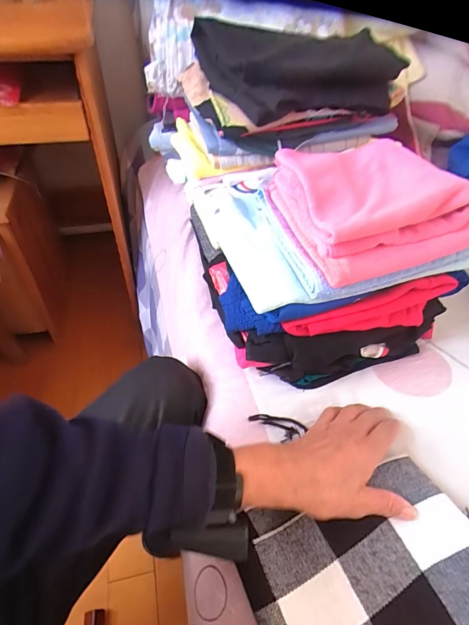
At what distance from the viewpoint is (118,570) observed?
2.333 ft

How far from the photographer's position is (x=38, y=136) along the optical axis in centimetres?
67.5

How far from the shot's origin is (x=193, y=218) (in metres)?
0.68

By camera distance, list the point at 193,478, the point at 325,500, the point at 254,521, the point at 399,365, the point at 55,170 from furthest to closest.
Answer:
1. the point at 55,170
2. the point at 399,365
3. the point at 254,521
4. the point at 325,500
5. the point at 193,478

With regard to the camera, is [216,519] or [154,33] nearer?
[216,519]

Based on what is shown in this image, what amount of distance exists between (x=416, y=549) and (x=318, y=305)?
0.812ft

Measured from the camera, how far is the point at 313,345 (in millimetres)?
433

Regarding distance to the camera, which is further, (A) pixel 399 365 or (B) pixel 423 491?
(A) pixel 399 365

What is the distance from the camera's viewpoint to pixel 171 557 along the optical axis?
72.8 centimetres

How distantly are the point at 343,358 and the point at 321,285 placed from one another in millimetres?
141

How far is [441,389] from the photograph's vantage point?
1.541 feet

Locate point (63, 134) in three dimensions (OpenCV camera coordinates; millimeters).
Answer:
(-325, -339, 693)

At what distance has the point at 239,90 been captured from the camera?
1.460ft

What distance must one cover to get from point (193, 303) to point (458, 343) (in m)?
0.41

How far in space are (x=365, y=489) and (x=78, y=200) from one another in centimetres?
127.7

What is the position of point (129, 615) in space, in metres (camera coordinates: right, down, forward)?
(-0.195, 0.562, 0.676)

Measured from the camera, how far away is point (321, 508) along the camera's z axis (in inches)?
12.74

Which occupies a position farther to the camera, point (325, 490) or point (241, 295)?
point (241, 295)

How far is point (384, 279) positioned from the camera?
39.4 cm

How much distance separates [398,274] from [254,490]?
0.866ft

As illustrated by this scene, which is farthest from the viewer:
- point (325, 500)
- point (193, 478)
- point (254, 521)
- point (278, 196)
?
point (278, 196)

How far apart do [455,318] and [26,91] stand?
85.2 centimetres

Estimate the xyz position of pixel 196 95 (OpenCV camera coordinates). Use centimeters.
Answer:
(-5.4, -30.7, 51.4)
